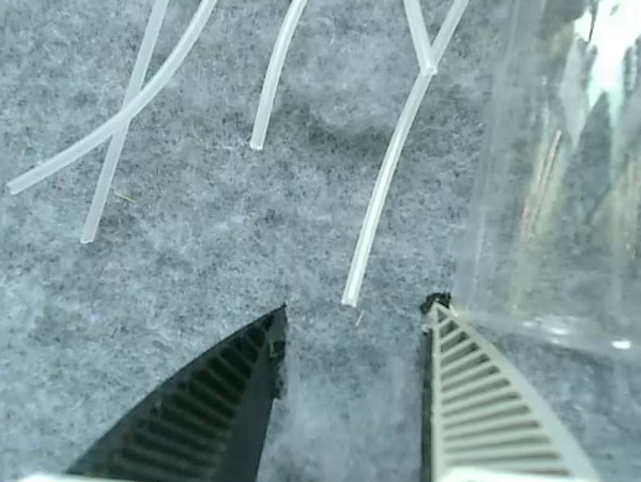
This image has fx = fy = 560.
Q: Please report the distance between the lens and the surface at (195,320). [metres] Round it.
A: 0.14 metres
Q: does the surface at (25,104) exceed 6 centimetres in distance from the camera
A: yep
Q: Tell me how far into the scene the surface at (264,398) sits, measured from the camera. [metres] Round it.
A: 0.12 metres
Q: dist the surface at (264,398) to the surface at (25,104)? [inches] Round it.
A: 4 inches
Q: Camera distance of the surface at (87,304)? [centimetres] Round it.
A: 14 centimetres
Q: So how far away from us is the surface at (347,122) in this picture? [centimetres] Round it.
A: 14 centimetres
